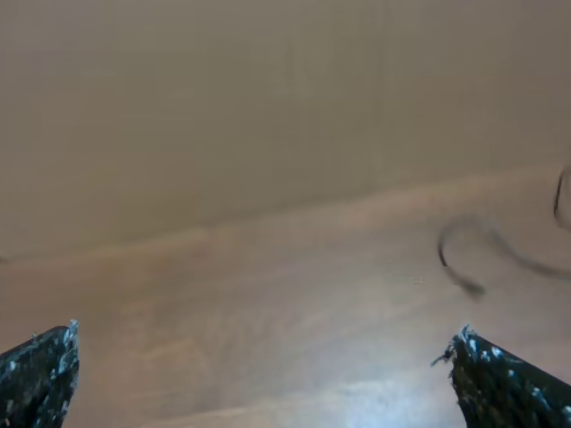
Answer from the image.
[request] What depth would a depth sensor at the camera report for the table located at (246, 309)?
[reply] Approximately 27.4 in
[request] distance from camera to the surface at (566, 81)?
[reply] Approximately 28.8 in
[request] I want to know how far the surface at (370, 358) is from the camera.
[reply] Approximately 24.6 in
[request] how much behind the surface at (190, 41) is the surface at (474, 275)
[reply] Approximately 6.3 in
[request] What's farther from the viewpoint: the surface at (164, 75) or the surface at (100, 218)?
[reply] The surface at (100, 218)
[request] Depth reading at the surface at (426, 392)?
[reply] Approximately 23.1 in
